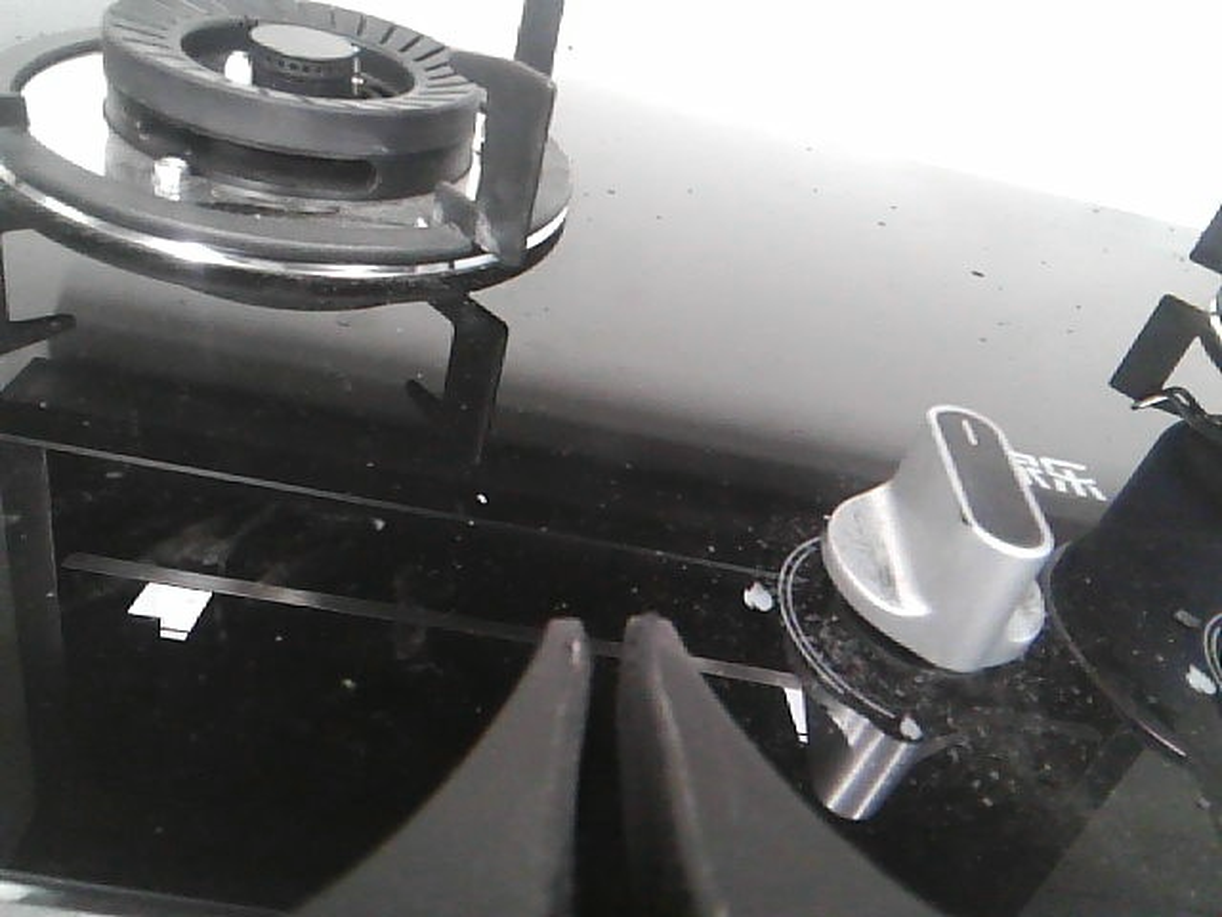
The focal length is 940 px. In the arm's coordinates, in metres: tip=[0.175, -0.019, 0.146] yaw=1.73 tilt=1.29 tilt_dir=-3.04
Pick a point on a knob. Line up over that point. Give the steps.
Knob: at (940, 543)
Going straight down, the gripper lands at: (554, 842)
Error right in the image ≈ 0.062 m
Error up in the image ≈ 0.047 m
Image right, in the arm's axes = (cos(yaw), sin(yaw)) = (cos(1.73), sin(1.73)) = (-0.159, 0.987)
Image up, in the arm's axes = (-sin(yaw), cos(yaw)) = (-0.987, -0.159)
Move = error right · image right + error up · image up = 0.062 · (-0.159, 0.987) + 0.047 · (-0.987, -0.159) = (-0.056, 0.054) m
New position = tip + move = (0.175, -0.019) + (-0.056, 0.054) = (0.119, 0.035) m
Length of the move = √((-0.056)² + 0.054²) = 0.078 m
Already lined up (within 0.02 m)? 0.078 ≥ 0.02, so no
